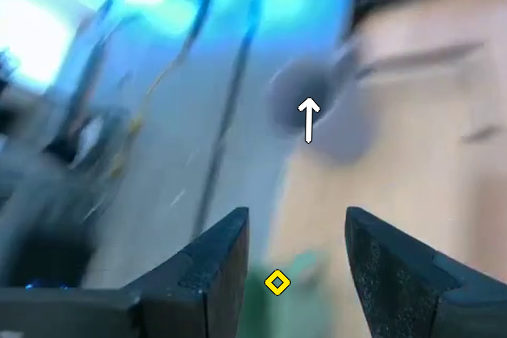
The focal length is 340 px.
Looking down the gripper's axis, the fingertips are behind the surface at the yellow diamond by 20.6 centimetres.
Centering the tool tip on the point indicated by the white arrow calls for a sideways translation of 4.4 centimetres right.
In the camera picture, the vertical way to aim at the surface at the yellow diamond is down.
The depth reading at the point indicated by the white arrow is 41.9 centimetres.
